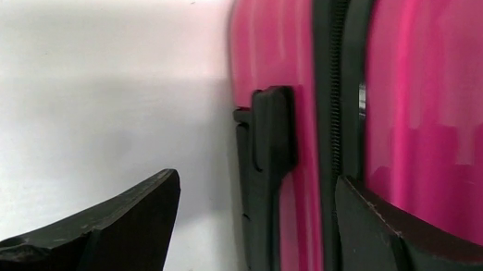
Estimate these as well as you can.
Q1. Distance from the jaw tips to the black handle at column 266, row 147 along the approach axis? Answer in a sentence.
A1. The axial distance from the jaws to the black handle at column 266, row 147 is 3.9 cm.

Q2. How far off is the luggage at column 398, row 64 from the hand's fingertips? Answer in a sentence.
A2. Right now, the luggage at column 398, row 64 is 7.2 cm from the gripper tips.

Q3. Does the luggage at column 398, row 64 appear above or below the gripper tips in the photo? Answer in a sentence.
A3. In the photo, the luggage at column 398, row 64 is above the gripper tips.

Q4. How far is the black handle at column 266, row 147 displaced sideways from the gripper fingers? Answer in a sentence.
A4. The side-to-side move that centers the gripper on the black handle at column 266, row 147 is 0.4 cm to the right.

